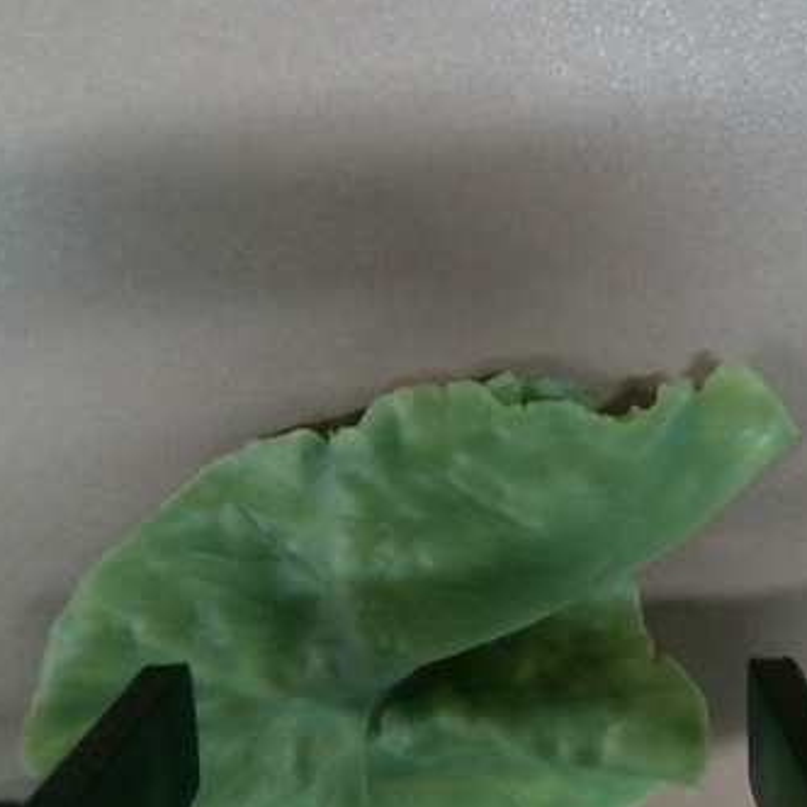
Query: Is the lettuce leftward or rightward of the gripper? Use a full sentence.
Result: Measured against the claw, the lettuce lies left.
Query: Vertically, in the tool's frame, how far is it from the tool tip's line to the lettuce (centimeters)? Use a full sentence.
Result: For the arm to point straight at the lettuce, its up/down shift in the gripper's own frame is 1.7 centimetres up.
